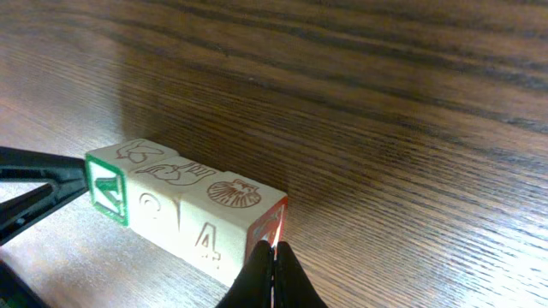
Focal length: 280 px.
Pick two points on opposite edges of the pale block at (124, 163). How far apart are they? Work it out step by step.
Actual size ≈ 3.9 cm
Edges: (95, 206), (141, 140)
Size in the image = √((141 − 95)² + (206 − 140)²) = 80 px
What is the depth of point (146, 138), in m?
0.15
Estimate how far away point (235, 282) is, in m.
0.07
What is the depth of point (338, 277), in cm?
11.3
